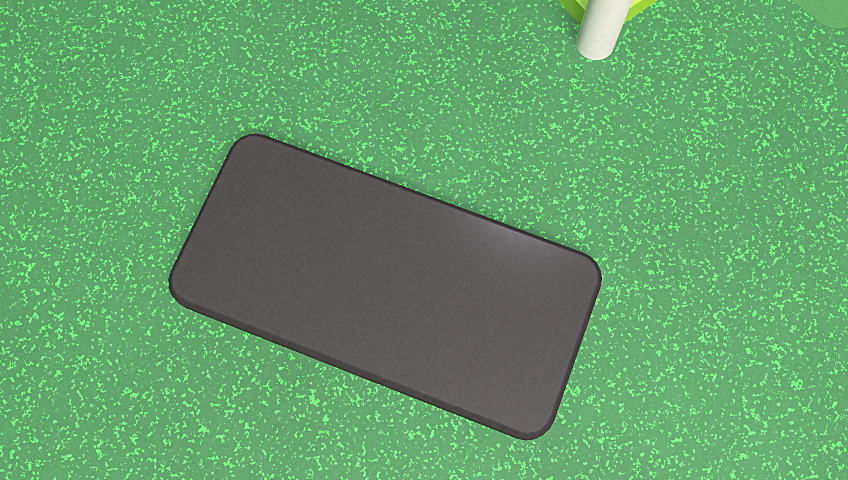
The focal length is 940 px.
the point at [269, 441]–the phone @ [389, 285] distance: 6.7 centimeters
the point at [542, 79]–the point at [250, 262] distance: 13.1 centimeters
the point at [447, 293]–the point at [138, 136] distance: 13.2 centimeters
